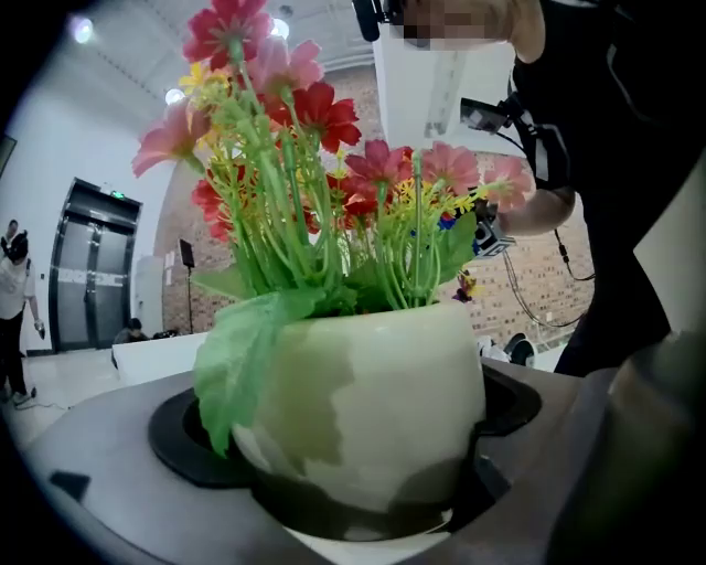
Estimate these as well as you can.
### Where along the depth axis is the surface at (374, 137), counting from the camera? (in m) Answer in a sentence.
The distance between the lens and the surface at (374, 137) is 1.773m.

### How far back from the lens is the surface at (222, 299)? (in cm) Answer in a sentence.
In camera coordinates, the surface at (222, 299) has a depth of 192.8cm.

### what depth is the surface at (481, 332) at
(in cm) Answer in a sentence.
The estimated depth of the surface at (481, 332) from the camera is 141.6cm.

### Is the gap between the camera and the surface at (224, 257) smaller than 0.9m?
no

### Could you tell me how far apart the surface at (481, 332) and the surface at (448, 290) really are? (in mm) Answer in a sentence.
The actual distance between the surface at (481, 332) and the surface at (448, 290) is close to 570mm.

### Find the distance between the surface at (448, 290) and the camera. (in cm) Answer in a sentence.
The surface at (448, 290) sits 148.3cm from the camera.

